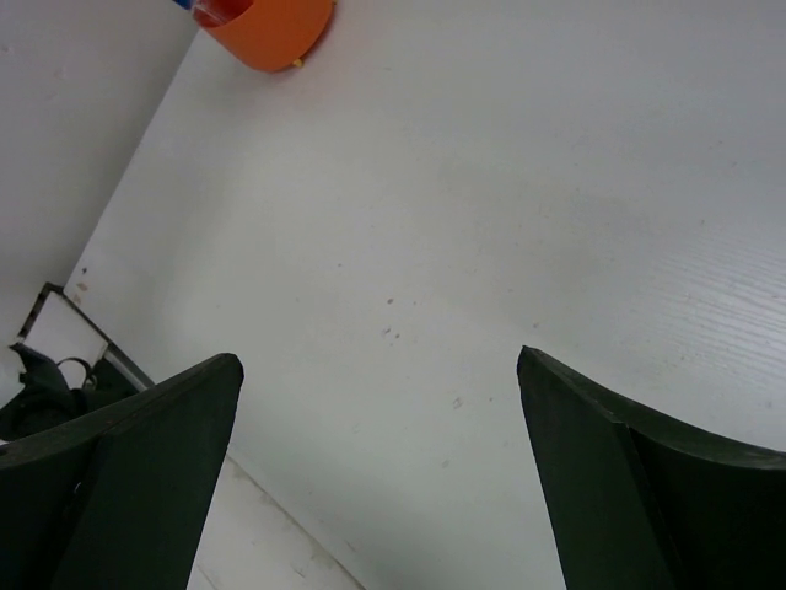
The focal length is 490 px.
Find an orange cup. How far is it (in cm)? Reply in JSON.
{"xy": [276, 31], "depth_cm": 52.0}
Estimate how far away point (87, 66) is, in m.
0.666
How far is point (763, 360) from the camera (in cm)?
28.9
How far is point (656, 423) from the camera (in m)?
0.087
